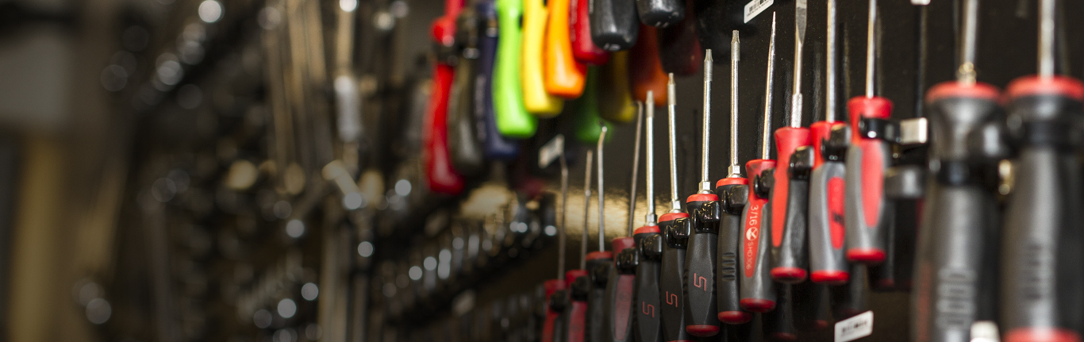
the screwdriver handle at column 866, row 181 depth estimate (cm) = 94.9
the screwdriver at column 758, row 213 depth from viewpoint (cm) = 104.9
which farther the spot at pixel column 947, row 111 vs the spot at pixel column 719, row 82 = spot at pixel column 719, row 82
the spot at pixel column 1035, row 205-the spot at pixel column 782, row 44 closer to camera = spot at pixel column 1035, row 205
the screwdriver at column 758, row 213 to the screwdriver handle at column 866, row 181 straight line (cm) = 11.7
